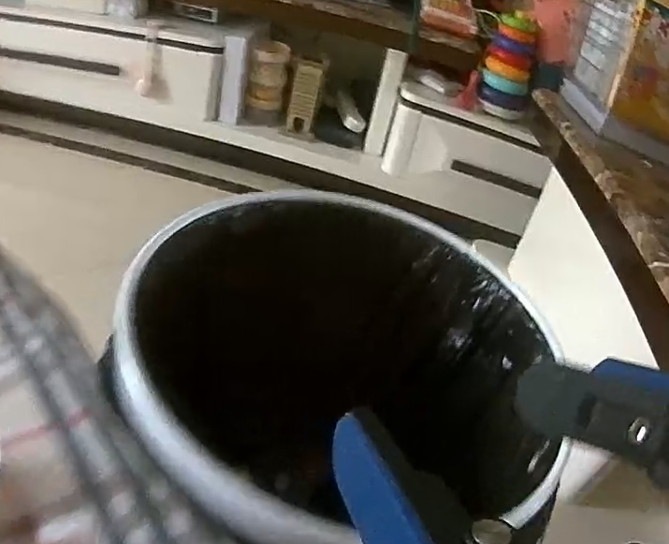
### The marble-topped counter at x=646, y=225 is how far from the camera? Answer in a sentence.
The camera is 601 millimetres from the marble-topped counter at x=646, y=225.

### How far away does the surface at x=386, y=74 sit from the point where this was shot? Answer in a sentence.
Its depth is about 1277 millimetres.

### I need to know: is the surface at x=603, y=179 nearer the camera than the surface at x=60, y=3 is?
Yes

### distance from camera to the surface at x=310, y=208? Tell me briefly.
About 308 millimetres from the camera.

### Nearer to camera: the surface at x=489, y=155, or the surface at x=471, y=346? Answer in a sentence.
The closer one is the surface at x=471, y=346.

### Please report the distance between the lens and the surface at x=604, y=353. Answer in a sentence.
It's 716 millimetres away.

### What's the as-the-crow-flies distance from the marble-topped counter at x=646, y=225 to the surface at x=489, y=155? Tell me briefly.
691 millimetres or so.

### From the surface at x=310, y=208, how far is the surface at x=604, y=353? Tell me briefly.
About 578 millimetres.

